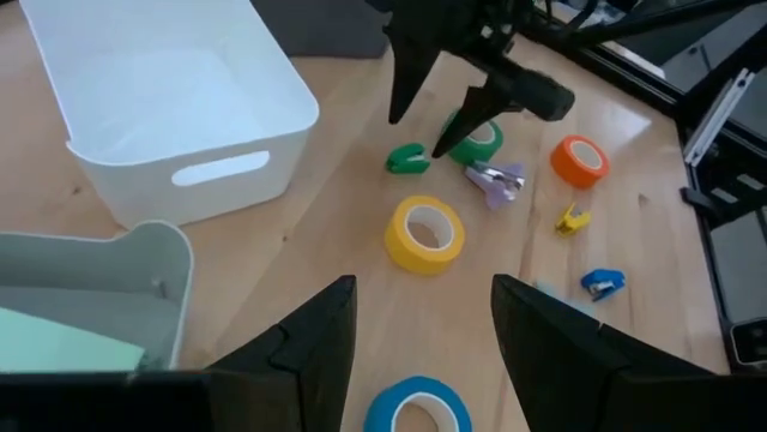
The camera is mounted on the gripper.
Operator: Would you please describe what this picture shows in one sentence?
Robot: A wooden table holds colorful rolls of tape, several small stapler-like items and plastic bins, with a black gripper in the foreground and another robot gripper reaching in from above.
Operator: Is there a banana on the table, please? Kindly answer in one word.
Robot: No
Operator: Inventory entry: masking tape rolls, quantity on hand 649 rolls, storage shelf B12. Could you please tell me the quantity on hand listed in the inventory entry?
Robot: 649 rolls
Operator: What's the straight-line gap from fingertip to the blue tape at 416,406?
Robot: Roughly 174 mm.
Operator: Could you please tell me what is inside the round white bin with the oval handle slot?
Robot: The white bin is actually roughly rectangular rather than round, and it looks empty.
